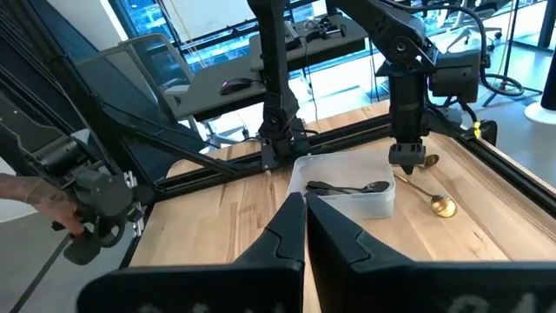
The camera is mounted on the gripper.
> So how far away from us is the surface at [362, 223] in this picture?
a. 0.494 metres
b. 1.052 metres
a
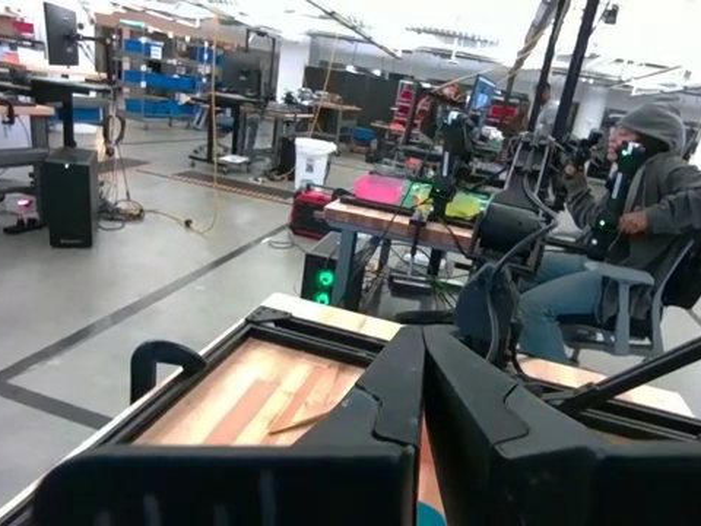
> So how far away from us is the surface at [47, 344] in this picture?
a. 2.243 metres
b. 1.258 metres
a
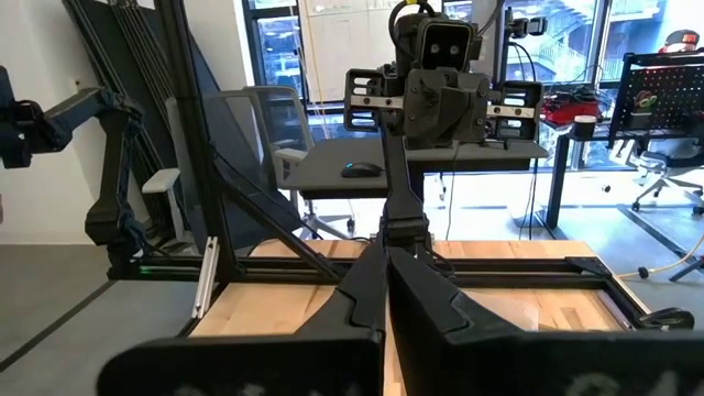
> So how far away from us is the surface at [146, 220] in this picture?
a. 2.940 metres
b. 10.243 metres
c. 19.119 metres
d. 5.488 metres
a
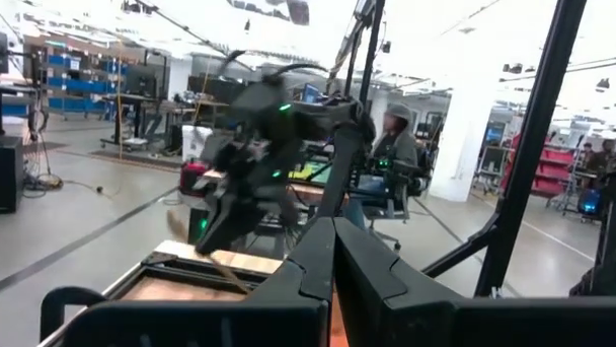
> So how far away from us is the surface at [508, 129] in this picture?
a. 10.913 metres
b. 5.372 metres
b
